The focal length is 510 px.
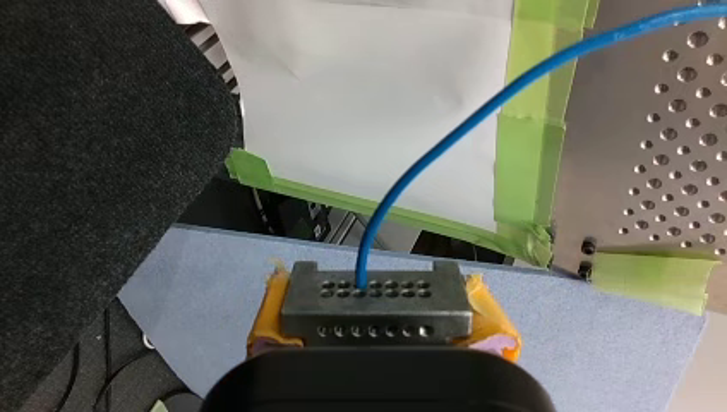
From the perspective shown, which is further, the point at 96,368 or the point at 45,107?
the point at 96,368

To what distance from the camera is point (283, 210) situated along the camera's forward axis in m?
0.945

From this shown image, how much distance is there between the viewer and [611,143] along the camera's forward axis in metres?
0.325

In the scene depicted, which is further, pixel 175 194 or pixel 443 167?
pixel 175 194

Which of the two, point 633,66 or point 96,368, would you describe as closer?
point 633,66

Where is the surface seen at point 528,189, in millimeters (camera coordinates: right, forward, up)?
(122, 386, 23)

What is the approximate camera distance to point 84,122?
1.307ft

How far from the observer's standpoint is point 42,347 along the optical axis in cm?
38.0

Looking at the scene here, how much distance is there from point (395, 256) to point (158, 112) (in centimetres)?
24.0

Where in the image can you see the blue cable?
(367, 249)

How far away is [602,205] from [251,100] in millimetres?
316

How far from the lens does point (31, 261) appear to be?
373mm

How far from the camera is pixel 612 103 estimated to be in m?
0.305

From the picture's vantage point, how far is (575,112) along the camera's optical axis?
0.321 m

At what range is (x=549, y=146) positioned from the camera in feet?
1.144

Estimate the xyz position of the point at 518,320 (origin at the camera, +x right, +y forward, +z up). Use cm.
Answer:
(14.3, 48.3, -9.3)

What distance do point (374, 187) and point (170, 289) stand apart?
0.307m

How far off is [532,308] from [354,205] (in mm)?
193
